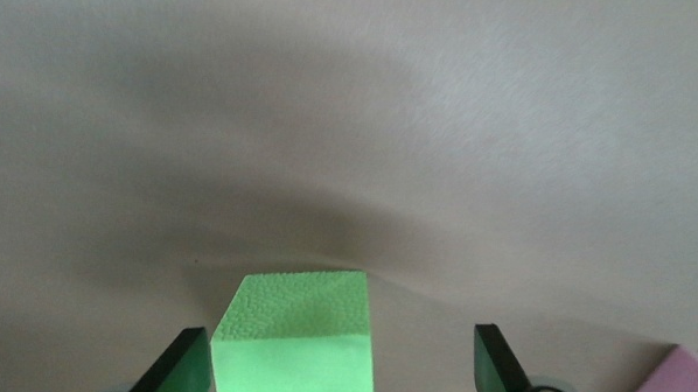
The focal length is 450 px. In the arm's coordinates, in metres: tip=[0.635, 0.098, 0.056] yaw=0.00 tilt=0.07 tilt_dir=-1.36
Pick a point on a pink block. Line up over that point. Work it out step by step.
Pink block: pixel (685, 384)
Going straight down, the gripper lands at: (343, 328)
Offset right in the picture ≈ 0.169 m
Offset up in the picture ≈ -0.061 m
Picture right, in the arm's axes = (cos(yaw), sin(yaw)) = (cos(0.00), sin(0.00)) = (1.000, 0.000)
Picture up, in the arm's axes = (-sin(yaw), cos(yaw)) = (0.000, 1.000)
Move = offset right × picture right + offset up × picture up = 0.169 × (1.000, 0.000) + (-0.061) × (0.000, 1.000) = (0.169, -0.061) m
Goal = tip + move = (0.635, 0.098) + (0.169, -0.061) = (0.804, 0.037) m
Length of the move = √(0.169² + (-0.061)²) = 0.180 m
Lined up before moving (within 0.02 m)? 0.180 ≥ 0.02, so no
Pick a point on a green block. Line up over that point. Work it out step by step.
Green block: pixel (291, 341)
Going straight down, the gripper lands at: (343, 328)
Offset right in the picture ≈ -0.018 m
Offset up in the picture ≈ -0.001 m
Picture right, in the arm's axes = (cos(yaw), sin(yaw)) = (cos(0.00), sin(0.00)) = (1.000, 0.000)
Picture up, in the arm's axes = (-sin(yaw), cos(yaw)) = (0.000, 1.000)
Move = offset right × picture right + offset up × picture up = -0.018 × (1.000, 0.000) + (-0.001) × (0.000, 1.000) = (-0.018, -0.001) m
Goal = tip + move = (0.635, 0.098) + (-0.018, -0.001) = (0.617, 0.097) m
Length of the move = √((-0.018)² + (-0.001)²) = 0.018 m
Lined up before moving (within 0.02 m)? 0.018 < 0.02, so yes
